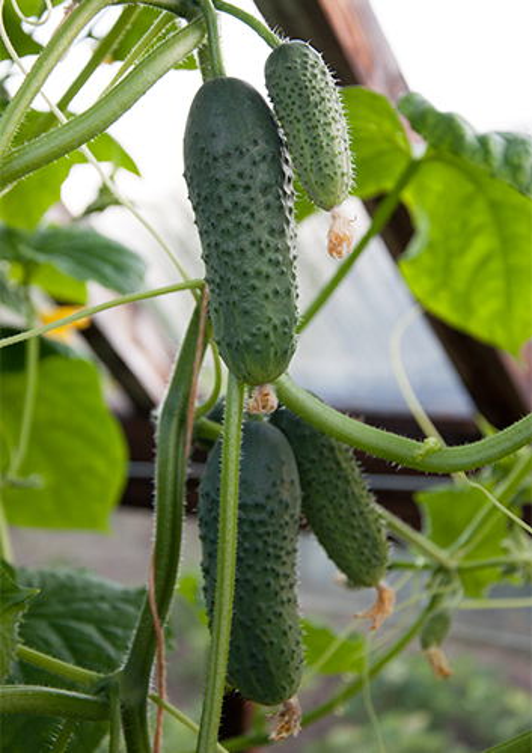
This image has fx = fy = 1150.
<question>Out of the green stem at pixel (362,243) and the large dark green cucumber at pixel (244,225), which one is the farther away? Answer in a sentence.</question>
<answer>The green stem is farther.</answer>
<question>what length is the large dark green cucumber at pixel (244,225)
Tell me briefly.</question>
<answer>Probably 95 mm.</answer>
